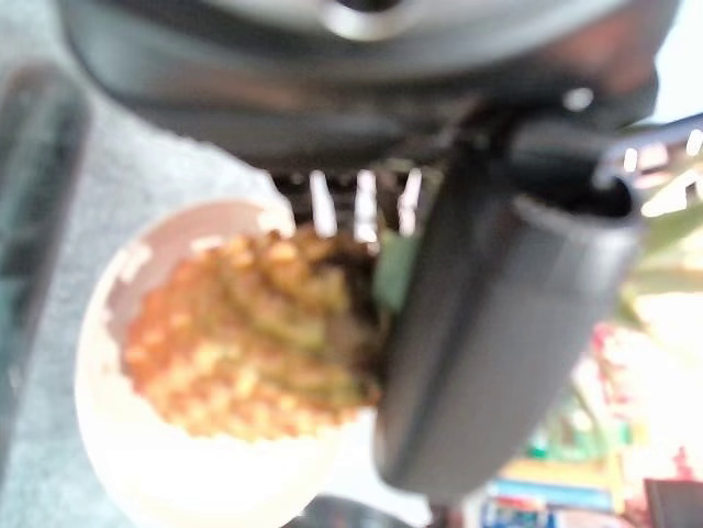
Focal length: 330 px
camera distance difference pixel column 433, row 432 vs pixel column 359, row 31: 3.1cm.
closest between pixel column 584, row 298 and pixel column 245, row 380: Pixel column 584, row 298.
pixel column 584, row 298 ↔ pixel column 245, row 380 distance: 8.3cm.
pixel column 287, row 486 distance from viewpoint: 20.6cm.
farther from camera (pixel column 288, row 231 vs pixel column 121, row 254): Pixel column 121, row 254.
Distance (pixel column 121, row 254, pixel column 288, row 231): 11.3cm.
